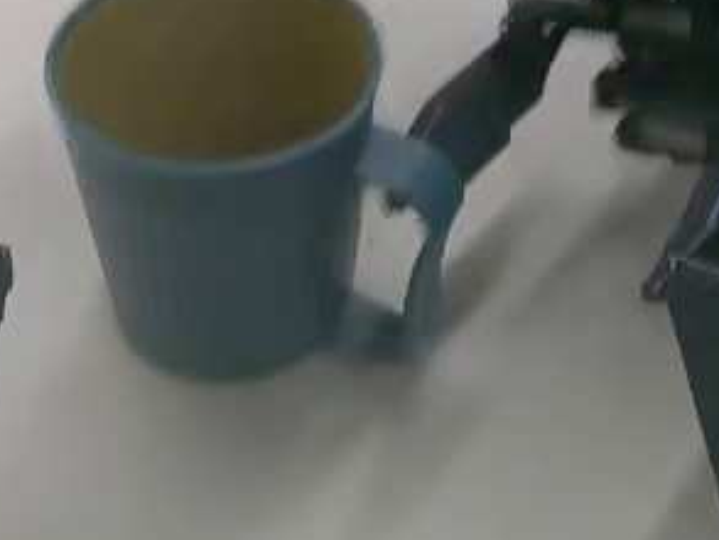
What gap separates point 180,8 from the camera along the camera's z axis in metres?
0.250

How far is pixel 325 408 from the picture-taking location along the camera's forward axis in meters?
0.277

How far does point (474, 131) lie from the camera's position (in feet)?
0.880

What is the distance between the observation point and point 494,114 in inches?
10.75

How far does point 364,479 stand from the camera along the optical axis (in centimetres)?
26.5

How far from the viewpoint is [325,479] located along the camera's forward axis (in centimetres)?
26.4

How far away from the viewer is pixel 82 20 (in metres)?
0.234
